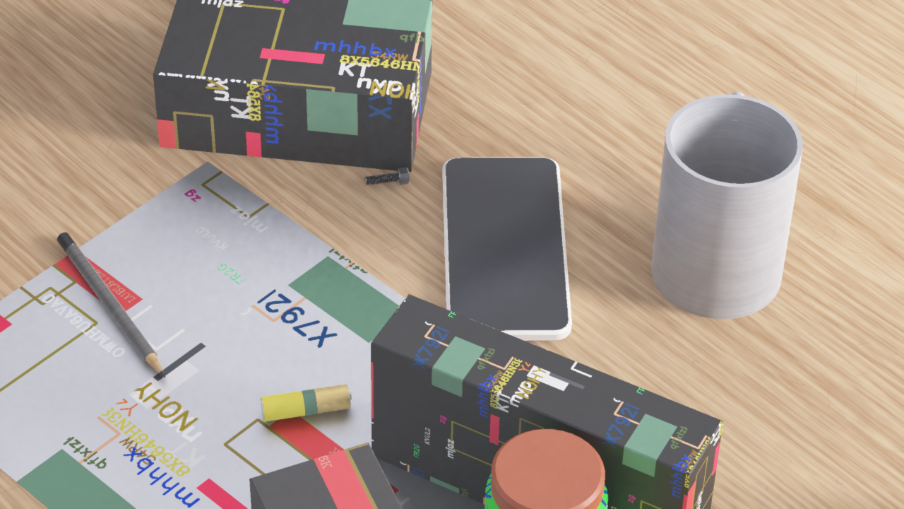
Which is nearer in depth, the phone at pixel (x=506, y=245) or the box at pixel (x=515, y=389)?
The box
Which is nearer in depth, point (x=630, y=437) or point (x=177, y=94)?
Point (x=630, y=437)
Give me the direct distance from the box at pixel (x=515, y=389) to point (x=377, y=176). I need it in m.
About 0.28 m
